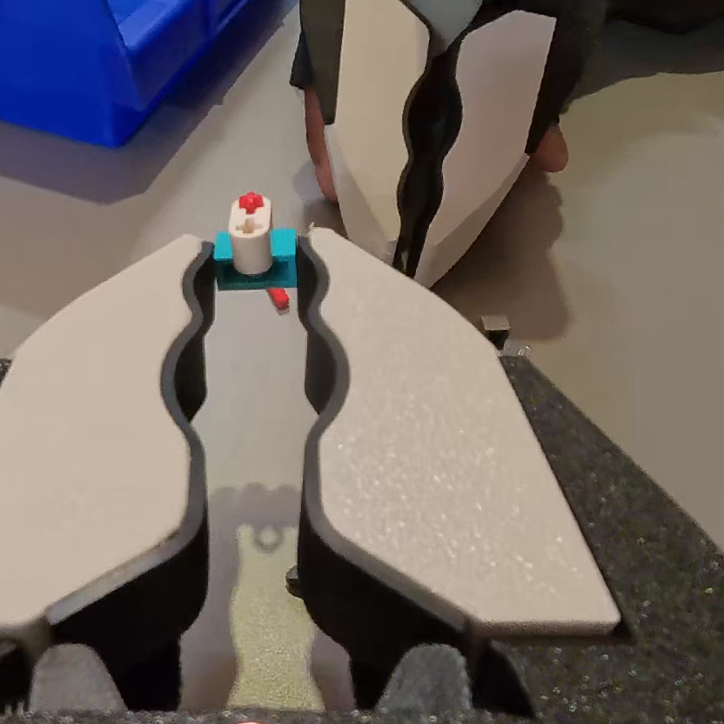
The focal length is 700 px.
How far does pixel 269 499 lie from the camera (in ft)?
0.618

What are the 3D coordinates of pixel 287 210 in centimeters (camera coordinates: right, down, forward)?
(-2.9, -5.8, 25.7)

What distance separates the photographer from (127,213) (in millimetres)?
248

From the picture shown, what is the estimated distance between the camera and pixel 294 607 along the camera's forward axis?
0.569 ft

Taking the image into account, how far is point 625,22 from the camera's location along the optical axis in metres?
0.363

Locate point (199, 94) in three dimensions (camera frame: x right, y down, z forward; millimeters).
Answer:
(-74, -122, 299)

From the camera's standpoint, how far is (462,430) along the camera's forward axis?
3.45 inches

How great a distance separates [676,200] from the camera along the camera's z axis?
0.279 metres

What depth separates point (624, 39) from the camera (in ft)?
1.154

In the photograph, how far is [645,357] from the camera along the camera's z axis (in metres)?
0.231

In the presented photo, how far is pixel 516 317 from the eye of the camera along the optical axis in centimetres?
23.6

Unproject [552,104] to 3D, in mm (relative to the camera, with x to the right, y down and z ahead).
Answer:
(55, -79, 216)
